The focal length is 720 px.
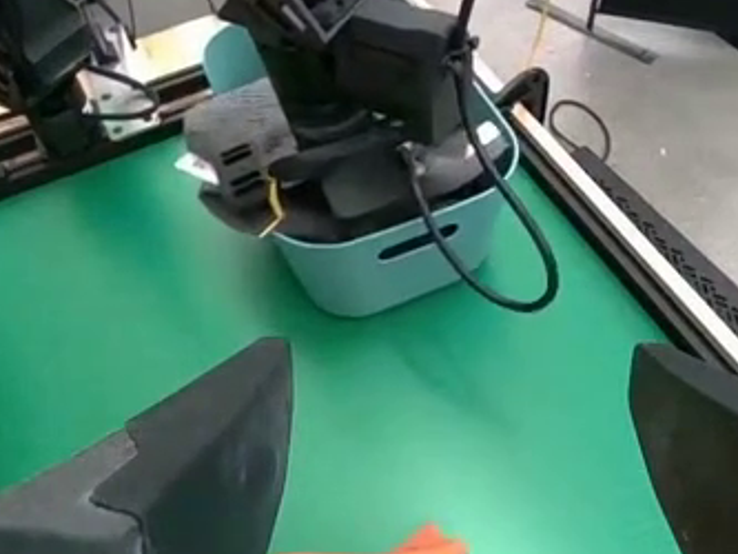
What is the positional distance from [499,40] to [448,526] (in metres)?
1.95

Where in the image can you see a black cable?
[535,236]

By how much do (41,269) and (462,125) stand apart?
41.7cm

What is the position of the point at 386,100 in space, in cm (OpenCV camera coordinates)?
(1.0, -10.0, 40.4)

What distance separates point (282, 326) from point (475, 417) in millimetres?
170

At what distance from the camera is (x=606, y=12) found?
2.12 m

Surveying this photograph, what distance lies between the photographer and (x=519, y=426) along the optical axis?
1.674ft

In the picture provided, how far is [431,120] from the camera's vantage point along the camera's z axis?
40.0 cm

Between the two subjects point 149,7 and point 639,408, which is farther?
point 149,7

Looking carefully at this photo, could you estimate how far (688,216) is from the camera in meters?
1.71

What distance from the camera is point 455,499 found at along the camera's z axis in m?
0.48

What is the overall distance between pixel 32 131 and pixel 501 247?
1.474ft

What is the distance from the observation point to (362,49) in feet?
1.30

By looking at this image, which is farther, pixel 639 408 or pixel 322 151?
pixel 322 151

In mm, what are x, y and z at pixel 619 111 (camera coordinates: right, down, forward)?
(692, -456, 1937)

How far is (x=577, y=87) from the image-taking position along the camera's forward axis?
201.3 centimetres

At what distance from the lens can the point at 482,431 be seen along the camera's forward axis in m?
0.51

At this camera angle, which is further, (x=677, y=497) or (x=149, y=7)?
(x=149, y=7)
